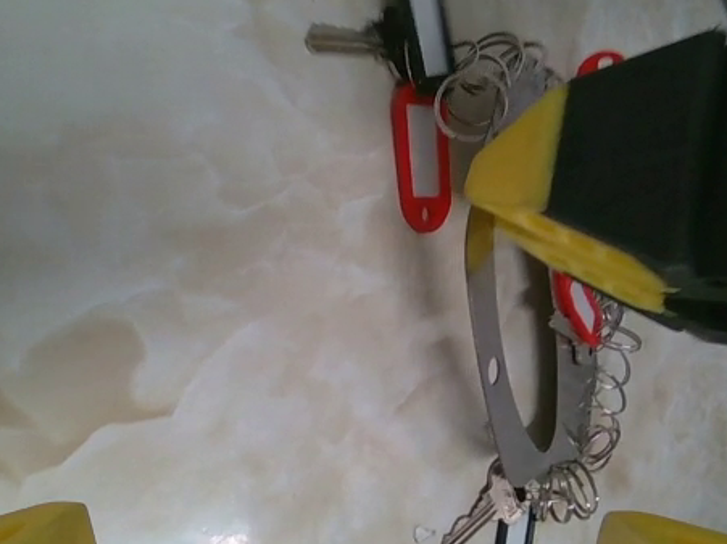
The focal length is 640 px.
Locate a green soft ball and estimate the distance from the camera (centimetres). Can't see any green soft ball.
Between the red tag at <419, 158> and pixel <79, 95>, how far is it? Give it in centimetres. Roughly 10.9 centimetres.
How far does pixel <553, 456> lie from the point of view of this shot? Give it in centimetres. Roughly 26.1 centimetres.
Give me the range from the camera to pixel <105, 63>. Give it in centimetres. Roughly 13.9 centimetres.
